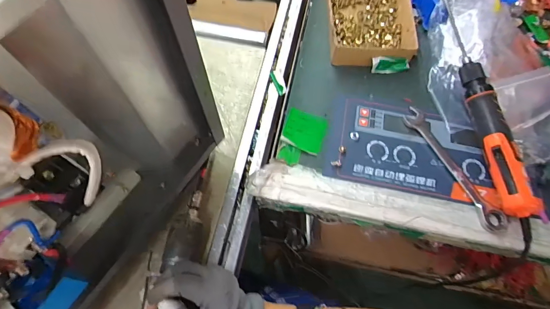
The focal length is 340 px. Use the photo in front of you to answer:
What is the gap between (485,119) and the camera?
482mm

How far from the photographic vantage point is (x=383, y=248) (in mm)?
842

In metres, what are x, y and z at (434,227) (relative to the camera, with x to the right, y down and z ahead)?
(0.219, 0.100, 0.462)

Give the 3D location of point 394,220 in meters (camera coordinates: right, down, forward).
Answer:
(0.165, 0.091, 0.467)

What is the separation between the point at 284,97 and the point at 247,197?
0.173 m

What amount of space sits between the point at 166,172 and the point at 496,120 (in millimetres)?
459

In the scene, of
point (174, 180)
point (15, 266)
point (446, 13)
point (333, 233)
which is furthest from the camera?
point (333, 233)

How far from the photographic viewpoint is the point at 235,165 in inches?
20.35

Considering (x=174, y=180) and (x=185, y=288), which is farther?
(x=174, y=180)

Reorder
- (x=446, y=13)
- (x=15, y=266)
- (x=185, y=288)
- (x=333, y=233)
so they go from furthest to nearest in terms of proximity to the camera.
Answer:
(x=333, y=233), (x=446, y=13), (x=185, y=288), (x=15, y=266)

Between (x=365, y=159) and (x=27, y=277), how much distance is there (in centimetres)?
42.7

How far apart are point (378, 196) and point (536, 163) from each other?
0.249m

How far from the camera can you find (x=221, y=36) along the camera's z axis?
2.035 feet

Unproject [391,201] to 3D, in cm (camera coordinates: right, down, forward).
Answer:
(16.3, 6.6, 47.2)

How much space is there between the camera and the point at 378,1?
61.4 cm

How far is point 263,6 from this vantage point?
86.3 centimetres

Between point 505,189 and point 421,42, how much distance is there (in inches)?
10.75

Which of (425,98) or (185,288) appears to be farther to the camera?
(425,98)

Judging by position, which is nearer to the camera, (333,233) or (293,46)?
(293,46)

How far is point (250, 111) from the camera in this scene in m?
0.551

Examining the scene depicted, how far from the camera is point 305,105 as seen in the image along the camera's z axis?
0.526 meters

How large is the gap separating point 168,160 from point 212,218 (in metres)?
0.105

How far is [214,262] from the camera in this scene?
0.458 meters
